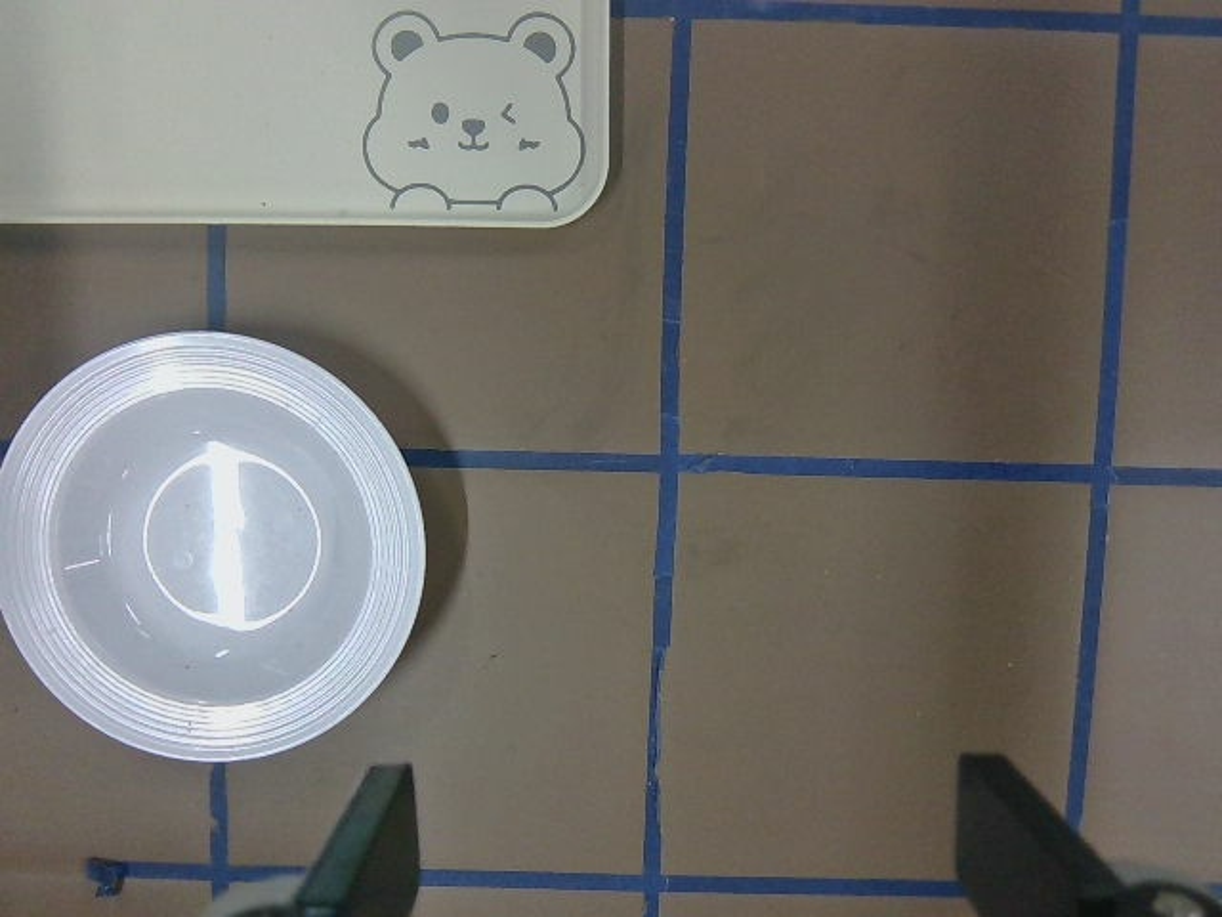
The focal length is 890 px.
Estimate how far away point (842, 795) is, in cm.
50.6
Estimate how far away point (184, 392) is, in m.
0.457
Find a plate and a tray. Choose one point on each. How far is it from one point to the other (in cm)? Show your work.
Plate: pixel (209, 543), depth ≈ 48.4 cm
Tray: pixel (230, 117), depth ≈ 46.6 cm
Difference in the image plane ≈ 22.7 cm
Depth difference = 48.4 − 46.6 = 1.8 cm
Total distance = √(difference in the image plane² + depth difference²) = √(22.7² + 1.8²) = 22.8 cm
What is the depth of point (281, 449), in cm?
47.4
